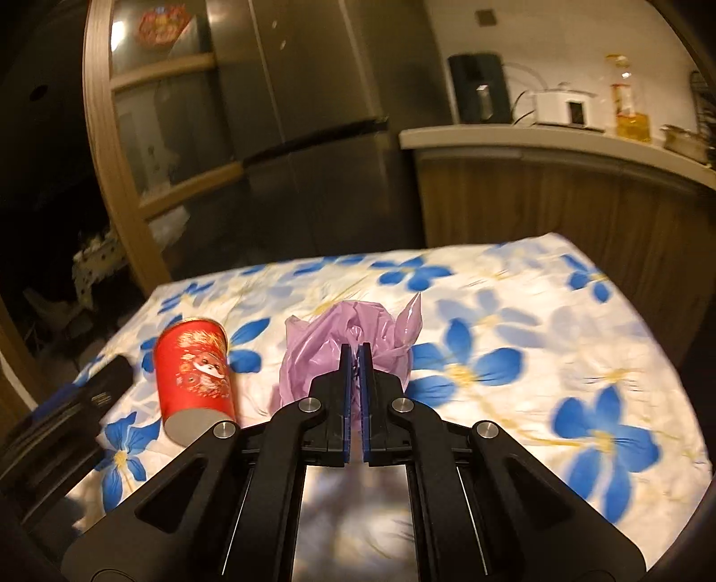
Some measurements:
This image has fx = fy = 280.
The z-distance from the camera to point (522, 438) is 0.116 metres.
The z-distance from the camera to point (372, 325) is 0.144 metres.
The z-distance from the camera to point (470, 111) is 0.770 metres.
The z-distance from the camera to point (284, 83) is 0.680 metres.
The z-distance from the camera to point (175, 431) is 0.127 metres.
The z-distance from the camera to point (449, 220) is 0.788 metres.
